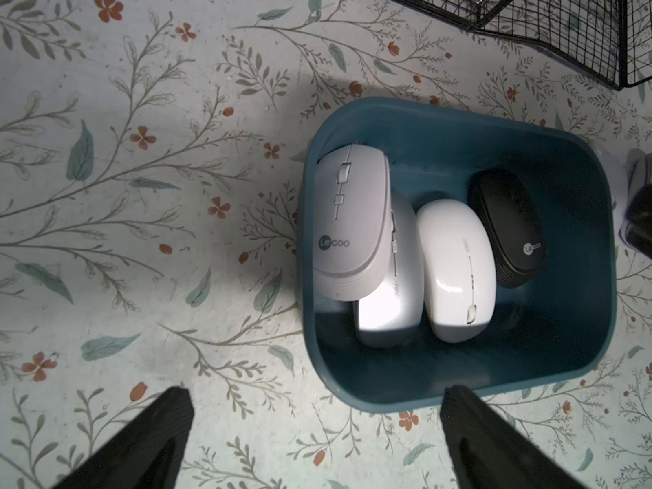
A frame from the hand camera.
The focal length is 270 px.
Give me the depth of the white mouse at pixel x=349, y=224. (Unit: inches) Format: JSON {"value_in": 6.6}
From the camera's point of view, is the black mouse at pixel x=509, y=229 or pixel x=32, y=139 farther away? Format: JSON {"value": "black mouse at pixel x=509, y=229"}
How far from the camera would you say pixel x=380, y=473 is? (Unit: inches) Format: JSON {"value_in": 8.6}
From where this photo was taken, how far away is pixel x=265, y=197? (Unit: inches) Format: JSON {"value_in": 7.7}
